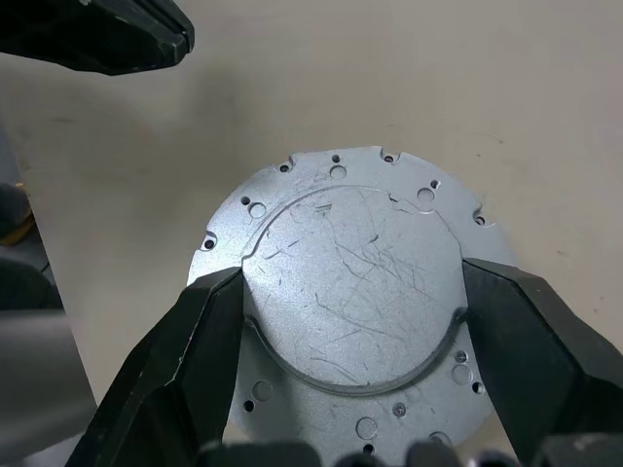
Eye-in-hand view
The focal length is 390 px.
Tell me if the surface at (x=365, y=121) is nearer to the camera than 90 mm. Return a boolean. Answer: False
Tell me if the surface at (x=104, y=34) is nearer to the camera than 50 mm. Return a boolean. Answer: False
Tell me if the thick round silvery disc seen at (x=348, y=255) is nearer to the camera than 150 mm. Return a boolean. Answer: True
Tell me if the surface at (x=53, y=264) is nearer to the camera than 70 mm. Return a boolean. Answer: False
Tell me if the surface at (x=289, y=376) is nearer to the camera than 200 mm. Return a boolean. Answer: True
Tell me if the surface at (x=194, y=375) is nearer to the camera than 140 mm. Return a boolean. Answer: True
